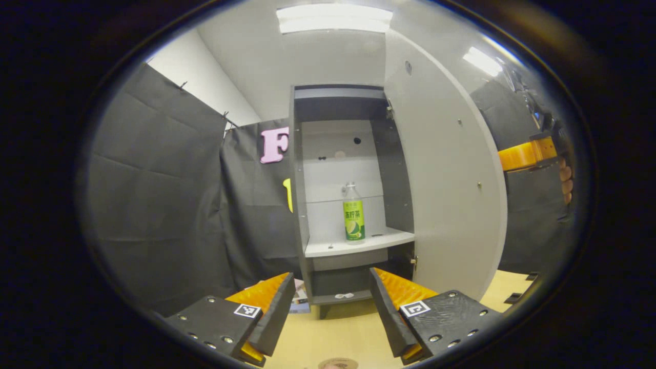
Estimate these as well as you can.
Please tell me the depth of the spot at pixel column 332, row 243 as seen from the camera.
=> The spot at pixel column 332, row 243 sits about 55 cm away.
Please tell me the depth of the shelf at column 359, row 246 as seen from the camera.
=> The shelf at column 359, row 246 sits about 46 cm away.
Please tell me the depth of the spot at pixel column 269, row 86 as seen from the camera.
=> The spot at pixel column 269, row 86 sits about 215 cm away.
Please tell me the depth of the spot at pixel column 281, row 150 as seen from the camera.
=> The spot at pixel column 281, row 150 sits about 125 cm away.
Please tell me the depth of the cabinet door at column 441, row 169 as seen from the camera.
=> The cabinet door at column 441, row 169 sits about 33 cm away.
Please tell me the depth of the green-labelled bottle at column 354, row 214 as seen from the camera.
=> The green-labelled bottle at column 354, row 214 sits about 51 cm away.
